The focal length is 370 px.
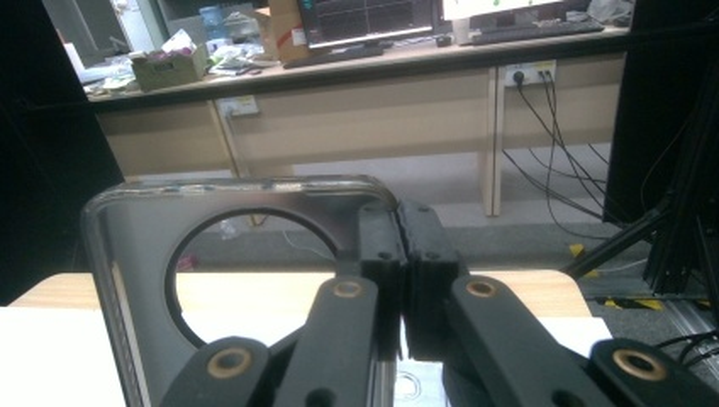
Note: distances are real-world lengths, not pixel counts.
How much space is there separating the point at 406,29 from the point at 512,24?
46.3 cm

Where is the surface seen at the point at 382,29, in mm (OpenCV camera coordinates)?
(110, -823, 1720)

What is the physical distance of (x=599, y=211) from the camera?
1601mm

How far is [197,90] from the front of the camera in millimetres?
1493

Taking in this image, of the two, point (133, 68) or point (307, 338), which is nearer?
point (307, 338)

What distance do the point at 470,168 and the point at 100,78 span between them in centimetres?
206.0

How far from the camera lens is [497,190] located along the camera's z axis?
5.387 feet

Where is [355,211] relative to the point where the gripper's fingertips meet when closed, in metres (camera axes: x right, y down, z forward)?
(-0.010, -0.006, 0.016)

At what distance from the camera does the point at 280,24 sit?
1.714 meters

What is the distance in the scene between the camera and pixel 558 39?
1.265 metres

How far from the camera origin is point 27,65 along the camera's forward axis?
1139mm

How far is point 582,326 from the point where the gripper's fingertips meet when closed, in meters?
0.329

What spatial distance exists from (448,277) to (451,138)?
5.150 feet

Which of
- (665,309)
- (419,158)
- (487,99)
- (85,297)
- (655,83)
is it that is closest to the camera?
(85,297)

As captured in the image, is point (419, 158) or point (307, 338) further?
point (419, 158)

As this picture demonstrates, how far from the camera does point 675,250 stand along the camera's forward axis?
106.1 centimetres

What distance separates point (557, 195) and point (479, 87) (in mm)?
714

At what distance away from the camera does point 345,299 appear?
0.226 ft

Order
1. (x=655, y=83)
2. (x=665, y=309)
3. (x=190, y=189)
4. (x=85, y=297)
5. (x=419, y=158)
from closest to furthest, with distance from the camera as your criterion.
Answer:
(x=190, y=189)
(x=85, y=297)
(x=655, y=83)
(x=665, y=309)
(x=419, y=158)

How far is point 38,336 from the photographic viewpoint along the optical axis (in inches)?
17.93

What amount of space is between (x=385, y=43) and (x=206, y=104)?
87.3 centimetres

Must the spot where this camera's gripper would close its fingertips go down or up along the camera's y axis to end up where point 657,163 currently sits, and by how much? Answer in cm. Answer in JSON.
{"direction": "up", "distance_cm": 13.6}

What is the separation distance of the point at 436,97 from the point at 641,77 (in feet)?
2.206

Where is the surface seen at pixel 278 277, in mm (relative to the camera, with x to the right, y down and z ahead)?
(-112, 101, 517)

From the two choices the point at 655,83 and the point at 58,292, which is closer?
the point at 58,292

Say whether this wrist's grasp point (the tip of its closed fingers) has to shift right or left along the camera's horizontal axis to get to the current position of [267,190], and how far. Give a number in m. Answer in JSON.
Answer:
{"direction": "left", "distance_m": 0.041}

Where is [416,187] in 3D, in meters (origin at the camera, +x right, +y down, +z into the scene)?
(0.324, -0.100, 2.077)
